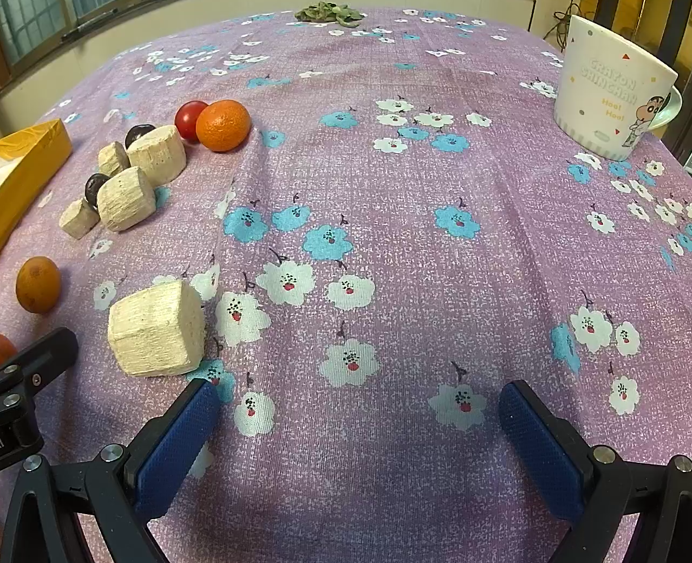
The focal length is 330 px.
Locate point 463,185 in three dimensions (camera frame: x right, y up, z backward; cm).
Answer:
(6.4, 5.3, -16.9)

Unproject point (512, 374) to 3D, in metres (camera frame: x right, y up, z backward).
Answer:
(0.062, -0.034, -0.110)

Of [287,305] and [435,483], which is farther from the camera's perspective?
[287,305]

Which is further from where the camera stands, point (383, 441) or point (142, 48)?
point (142, 48)

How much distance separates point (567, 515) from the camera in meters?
0.05

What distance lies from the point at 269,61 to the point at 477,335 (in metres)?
0.33

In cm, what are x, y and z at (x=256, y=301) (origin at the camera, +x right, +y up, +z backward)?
(-3.5, -0.8, -12.6)

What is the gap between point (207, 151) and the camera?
7.75 inches

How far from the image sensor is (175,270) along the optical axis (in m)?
0.14

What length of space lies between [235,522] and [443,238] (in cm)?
14.3

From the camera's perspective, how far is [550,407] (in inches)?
3.91

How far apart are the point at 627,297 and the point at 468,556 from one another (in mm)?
142

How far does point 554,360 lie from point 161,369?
0.15 metres

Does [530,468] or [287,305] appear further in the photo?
[287,305]

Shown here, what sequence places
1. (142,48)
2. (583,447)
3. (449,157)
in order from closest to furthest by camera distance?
1. (583,447)
2. (449,157)
3. (142,48)

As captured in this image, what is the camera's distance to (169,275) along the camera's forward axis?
0.462ft

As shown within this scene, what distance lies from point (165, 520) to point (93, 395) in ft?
0.20

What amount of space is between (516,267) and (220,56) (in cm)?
41.7

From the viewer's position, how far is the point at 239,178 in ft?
0.52

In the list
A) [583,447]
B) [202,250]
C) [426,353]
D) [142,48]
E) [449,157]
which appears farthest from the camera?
[142,48]

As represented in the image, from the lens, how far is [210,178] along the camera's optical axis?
179mm

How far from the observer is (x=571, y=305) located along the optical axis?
125 mm

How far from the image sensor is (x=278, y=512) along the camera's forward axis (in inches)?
3.39
